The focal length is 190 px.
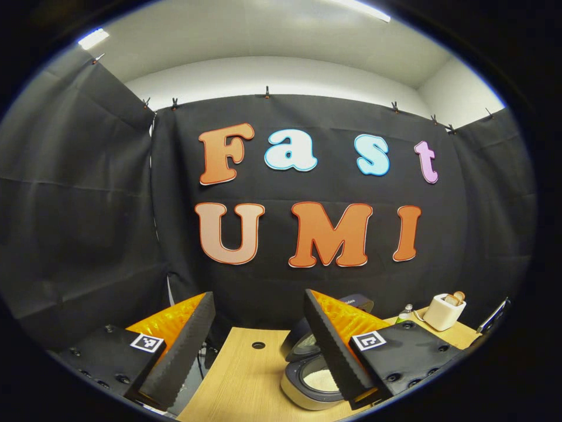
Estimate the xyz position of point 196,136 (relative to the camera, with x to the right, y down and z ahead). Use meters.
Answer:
(-0.438, -0.459, 0.853)

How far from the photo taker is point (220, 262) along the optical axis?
851 millimetres

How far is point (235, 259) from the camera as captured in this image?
842 millimetres

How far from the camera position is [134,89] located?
2.278 feet

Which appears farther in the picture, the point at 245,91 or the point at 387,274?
the point at 245,91

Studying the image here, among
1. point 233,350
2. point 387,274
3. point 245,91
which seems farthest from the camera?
point 245,91

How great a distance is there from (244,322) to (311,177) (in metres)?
0.913

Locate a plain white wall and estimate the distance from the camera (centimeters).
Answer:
(284, 73), 88.4 centimeters

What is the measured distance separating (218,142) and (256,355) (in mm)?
1140

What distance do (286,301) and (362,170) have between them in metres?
0.798

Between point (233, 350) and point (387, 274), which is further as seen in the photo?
point (387, 274)

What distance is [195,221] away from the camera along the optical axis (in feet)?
2.857

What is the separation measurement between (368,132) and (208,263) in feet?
3.715

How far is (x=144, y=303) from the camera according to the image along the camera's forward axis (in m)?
0.581

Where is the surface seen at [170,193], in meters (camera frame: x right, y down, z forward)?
(-0.576, -0.109, 0.852)

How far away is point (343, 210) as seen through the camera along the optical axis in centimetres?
81.2

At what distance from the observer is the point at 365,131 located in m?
0.839

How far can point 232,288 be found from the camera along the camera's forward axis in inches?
33.12
